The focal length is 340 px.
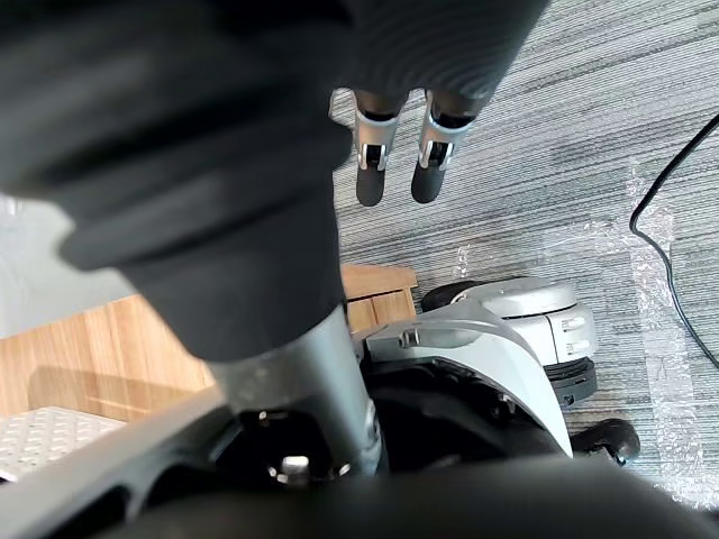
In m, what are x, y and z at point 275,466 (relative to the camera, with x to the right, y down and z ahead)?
(-0.012, 0.029, 0.054)

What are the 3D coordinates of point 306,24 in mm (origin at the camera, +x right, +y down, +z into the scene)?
(-5, -28, 37)

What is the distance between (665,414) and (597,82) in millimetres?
609

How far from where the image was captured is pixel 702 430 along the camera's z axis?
571mm

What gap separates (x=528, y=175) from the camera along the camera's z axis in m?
0.657

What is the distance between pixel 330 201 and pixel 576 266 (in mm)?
709

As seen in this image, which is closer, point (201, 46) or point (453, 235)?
point (201, 46)

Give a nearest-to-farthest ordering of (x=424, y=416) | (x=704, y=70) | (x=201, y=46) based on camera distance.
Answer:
(x=201, y=46), (x=424, y=416), (x=704, y=70)

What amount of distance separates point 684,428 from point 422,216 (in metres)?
0.609

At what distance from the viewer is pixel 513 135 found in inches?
26.11

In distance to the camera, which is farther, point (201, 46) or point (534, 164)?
point (534, 164)

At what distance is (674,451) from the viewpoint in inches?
23.08

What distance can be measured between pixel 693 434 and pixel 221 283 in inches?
33.45

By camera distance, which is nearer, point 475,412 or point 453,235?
point 475,412

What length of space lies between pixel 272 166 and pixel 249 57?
0.022m

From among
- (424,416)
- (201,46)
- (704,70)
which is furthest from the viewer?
(704,70)

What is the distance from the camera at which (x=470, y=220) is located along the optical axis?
0.703m

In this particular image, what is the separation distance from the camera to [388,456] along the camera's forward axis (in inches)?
2.82

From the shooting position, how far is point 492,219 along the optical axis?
2.247 ft

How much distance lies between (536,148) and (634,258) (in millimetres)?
266

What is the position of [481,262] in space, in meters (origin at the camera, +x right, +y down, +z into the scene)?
(0.270, -0.042, 0.698)

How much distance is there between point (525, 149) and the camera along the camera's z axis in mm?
657

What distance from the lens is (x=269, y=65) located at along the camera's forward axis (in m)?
0.036
